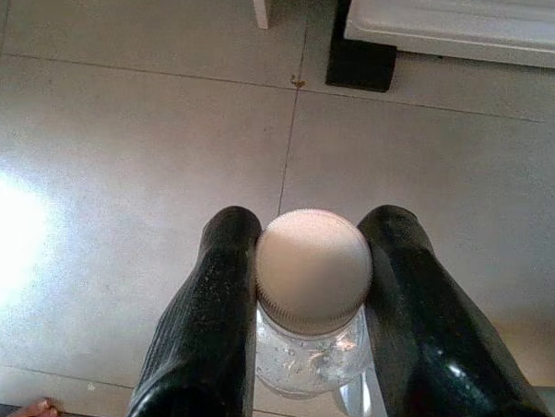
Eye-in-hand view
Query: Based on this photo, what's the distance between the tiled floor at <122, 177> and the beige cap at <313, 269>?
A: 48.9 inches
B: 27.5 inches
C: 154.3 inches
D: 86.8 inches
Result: B
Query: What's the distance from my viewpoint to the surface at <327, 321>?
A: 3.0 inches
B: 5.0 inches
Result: A
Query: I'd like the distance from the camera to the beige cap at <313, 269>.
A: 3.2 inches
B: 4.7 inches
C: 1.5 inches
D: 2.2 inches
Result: A
